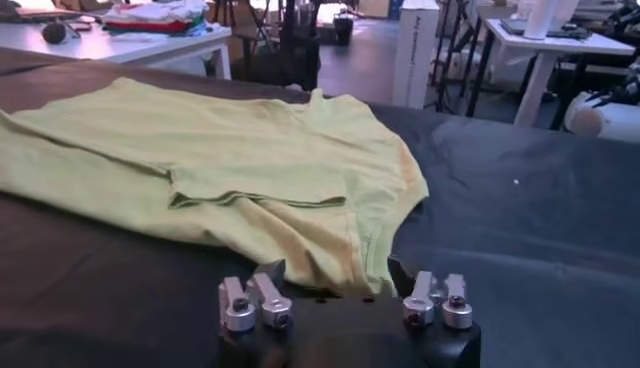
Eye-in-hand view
1. please estimate depth for the spot at column 214, row 138
Maybe 434 millimetres.
2. How much distance separates the camera from the spot at column 420, row 225?
Its depth is about 309 millimetres.
3. Depth of the spot at column 187, row 117 from the viewer?
496 millimetres or so.
4. Please tell me the depth of the spot at column 167, row 278 as seen from the camera.
About 253 millimetres.
5. Does the spot at column 608, row 116 appear deeper in the image than the spot at column 353, row 103? (Y/N)
Y
